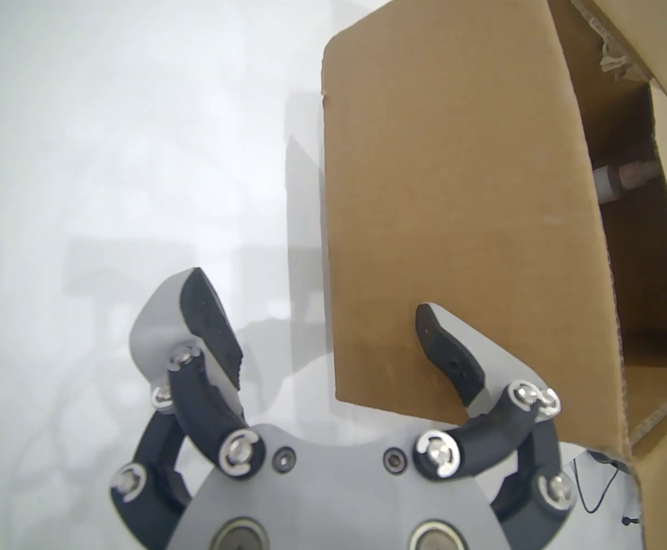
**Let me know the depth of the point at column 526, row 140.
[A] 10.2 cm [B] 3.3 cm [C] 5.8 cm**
[A] 10.2 cm

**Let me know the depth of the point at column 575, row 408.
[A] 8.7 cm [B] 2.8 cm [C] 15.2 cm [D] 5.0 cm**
[A] 8.7 cm

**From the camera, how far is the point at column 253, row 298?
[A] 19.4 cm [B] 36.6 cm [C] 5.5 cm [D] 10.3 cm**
[A] 19.4 cm

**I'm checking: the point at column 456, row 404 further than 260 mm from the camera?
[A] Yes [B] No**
[B] No

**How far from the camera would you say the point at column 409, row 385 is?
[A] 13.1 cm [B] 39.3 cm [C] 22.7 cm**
[A] 13.1 cm

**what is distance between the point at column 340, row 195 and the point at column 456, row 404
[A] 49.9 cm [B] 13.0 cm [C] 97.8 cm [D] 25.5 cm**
[B] 13.0 cm

